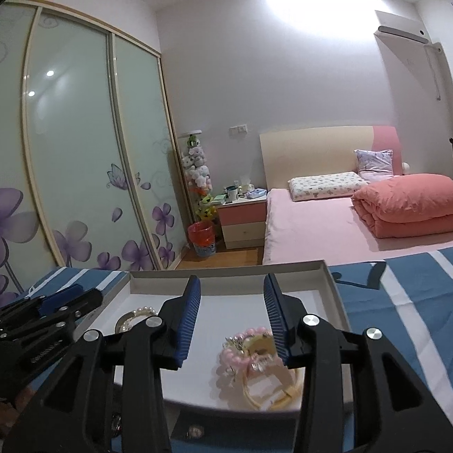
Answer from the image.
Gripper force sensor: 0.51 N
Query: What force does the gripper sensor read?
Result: The gripper force sensor reads 0.51 N.
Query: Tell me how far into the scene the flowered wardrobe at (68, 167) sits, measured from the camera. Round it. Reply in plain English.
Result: Close to 35 inches.
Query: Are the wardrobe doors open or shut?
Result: Shut
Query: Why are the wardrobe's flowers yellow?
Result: They're purple, not yellow.
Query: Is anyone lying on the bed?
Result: No, nobody is.
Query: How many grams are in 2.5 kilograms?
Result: There are 2,500 grams in 2.5 kilograms.
